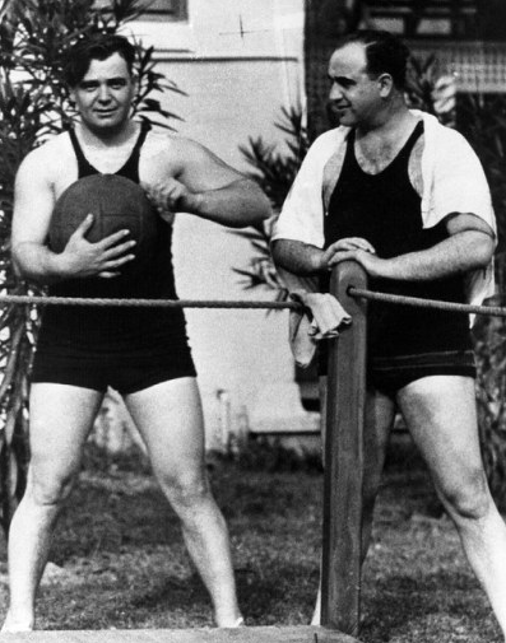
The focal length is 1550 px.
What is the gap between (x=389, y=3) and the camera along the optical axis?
10.4m

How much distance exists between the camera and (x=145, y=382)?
4.10 metres

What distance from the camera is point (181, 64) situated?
757cm

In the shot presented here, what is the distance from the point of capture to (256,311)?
8117 mm

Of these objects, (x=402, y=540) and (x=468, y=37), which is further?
(x=468, y=37)

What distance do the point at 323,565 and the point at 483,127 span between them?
3.49 metres

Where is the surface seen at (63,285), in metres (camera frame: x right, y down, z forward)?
(-0.52, -0.10, 4.26)

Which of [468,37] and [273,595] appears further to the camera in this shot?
[468,37]

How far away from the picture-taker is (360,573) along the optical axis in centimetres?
380

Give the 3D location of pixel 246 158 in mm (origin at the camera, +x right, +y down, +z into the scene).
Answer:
(-30, -764, 7237)

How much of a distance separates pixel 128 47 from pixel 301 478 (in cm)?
416

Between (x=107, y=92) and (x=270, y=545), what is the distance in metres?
2.72

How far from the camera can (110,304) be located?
3738 mm

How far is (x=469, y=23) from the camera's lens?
10.1 m

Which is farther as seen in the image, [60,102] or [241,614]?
[60,102]

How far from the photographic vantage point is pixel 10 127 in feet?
18.5

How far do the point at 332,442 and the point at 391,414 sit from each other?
312mm

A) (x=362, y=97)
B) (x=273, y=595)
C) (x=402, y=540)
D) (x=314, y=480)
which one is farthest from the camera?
(x=314, y=480)

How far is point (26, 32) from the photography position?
5.73 m

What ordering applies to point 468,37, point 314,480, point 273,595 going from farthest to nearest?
1. point 468,37
2. point 314,480
3. point 273,595

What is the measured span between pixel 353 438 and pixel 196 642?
0.74 meters

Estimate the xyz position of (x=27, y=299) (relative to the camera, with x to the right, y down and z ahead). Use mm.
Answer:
(-535, -51, 3666)

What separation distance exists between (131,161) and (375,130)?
66cm
